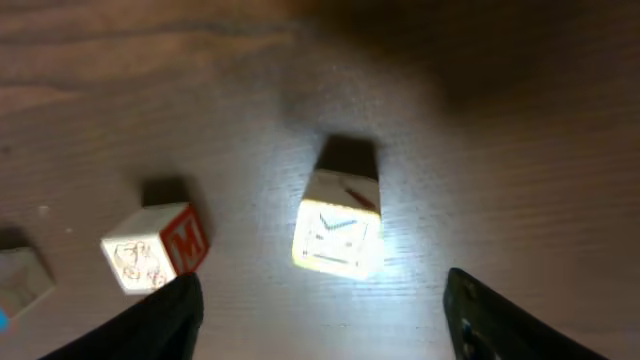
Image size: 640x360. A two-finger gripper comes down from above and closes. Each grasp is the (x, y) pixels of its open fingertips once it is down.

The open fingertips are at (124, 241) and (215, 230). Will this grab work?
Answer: Yes

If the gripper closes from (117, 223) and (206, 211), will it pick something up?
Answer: Yes

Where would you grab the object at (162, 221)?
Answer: [[149, 187], [186, 281]]

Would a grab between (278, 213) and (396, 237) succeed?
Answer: Yes

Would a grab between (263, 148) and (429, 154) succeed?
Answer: No

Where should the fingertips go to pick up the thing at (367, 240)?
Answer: [[280, 199], [400, 223]]

